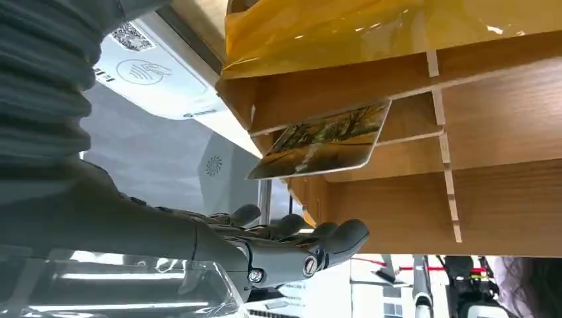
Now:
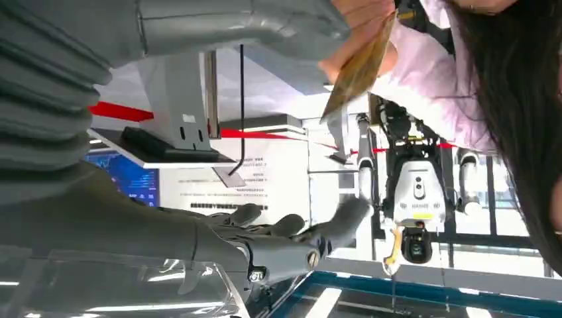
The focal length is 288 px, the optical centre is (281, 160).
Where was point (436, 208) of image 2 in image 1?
out of view
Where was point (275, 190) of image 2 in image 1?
[313, 300]
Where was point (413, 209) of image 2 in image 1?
out of view
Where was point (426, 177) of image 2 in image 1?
out of view
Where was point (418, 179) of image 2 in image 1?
out of view
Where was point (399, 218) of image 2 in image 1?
out of view
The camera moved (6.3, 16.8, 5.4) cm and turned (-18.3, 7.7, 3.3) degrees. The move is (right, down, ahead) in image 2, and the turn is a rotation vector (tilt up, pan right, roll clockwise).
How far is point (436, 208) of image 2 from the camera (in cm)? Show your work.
In image 1: out of view, so can't triangulate
Depth by eye ~ 160.1 cm
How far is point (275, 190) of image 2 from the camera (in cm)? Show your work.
In image 1: (313, 300)
Lens distortion: small
With the camera's turn undone = (313, 300) rotated by (18.3, -7.7, -3.3) degrees = (277, 197)
Shift in y = 197 - 190 = 7 px, too small to triangulate
Depth by eye ~ 578.7 cm
